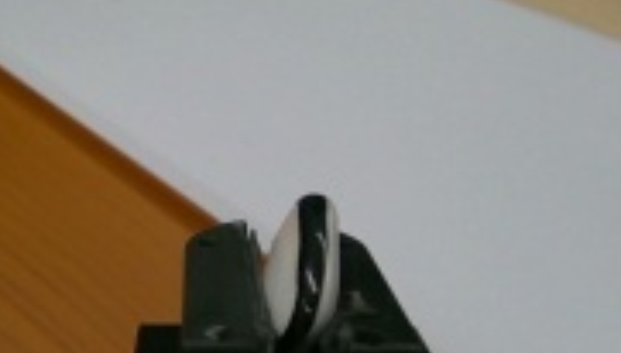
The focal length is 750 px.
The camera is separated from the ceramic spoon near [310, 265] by 8 centimeters.
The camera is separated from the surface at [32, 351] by 28 centimeters.
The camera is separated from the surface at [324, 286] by 8 centimeters.
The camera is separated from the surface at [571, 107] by 38 centimeters.
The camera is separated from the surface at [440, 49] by 42 centimeters.
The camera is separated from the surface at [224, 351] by 7 centimeters.
